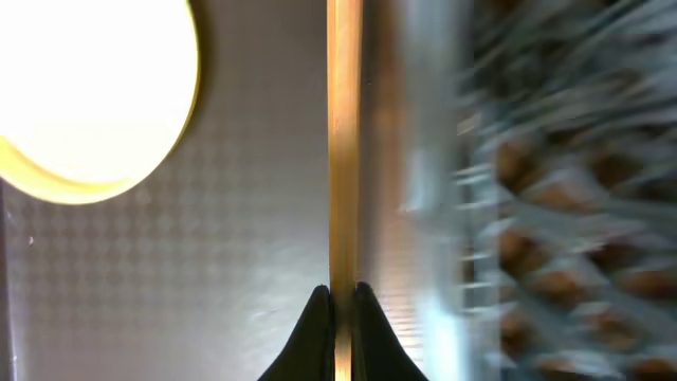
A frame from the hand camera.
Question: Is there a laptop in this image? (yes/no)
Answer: no

Question: Where in the image do you see the blurred rack, and how far from the camera (in centimetres)? Don't guess: give absent if it isn't shown.
Answer: x=549, y=192, 21.8cm

